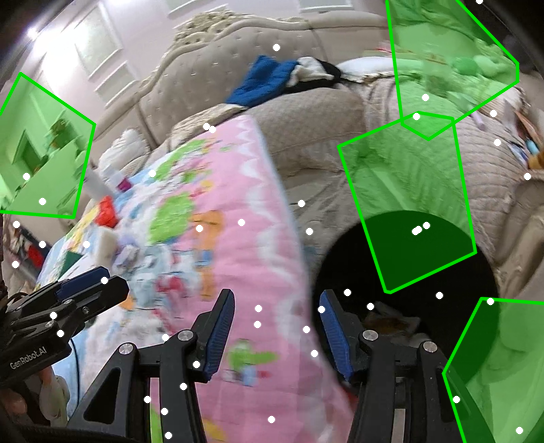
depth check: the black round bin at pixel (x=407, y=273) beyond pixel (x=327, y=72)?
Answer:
no
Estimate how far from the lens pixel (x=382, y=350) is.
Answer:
~6.4 centimeters
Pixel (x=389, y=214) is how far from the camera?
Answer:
~20.5 centimeters
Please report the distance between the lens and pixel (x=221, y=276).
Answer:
~17.2 centimeters
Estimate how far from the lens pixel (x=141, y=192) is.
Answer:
~39.7 centimeters
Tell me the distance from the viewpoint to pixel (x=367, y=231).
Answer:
~21.5 centimeters
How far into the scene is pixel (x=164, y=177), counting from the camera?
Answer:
~39.2 centimeters
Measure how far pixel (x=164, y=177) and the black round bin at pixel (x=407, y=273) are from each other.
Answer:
~47.5 centimeters
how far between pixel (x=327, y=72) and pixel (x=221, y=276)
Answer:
~131.1 centimeters
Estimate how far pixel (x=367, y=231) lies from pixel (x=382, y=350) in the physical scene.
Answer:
~17.1 centimeters
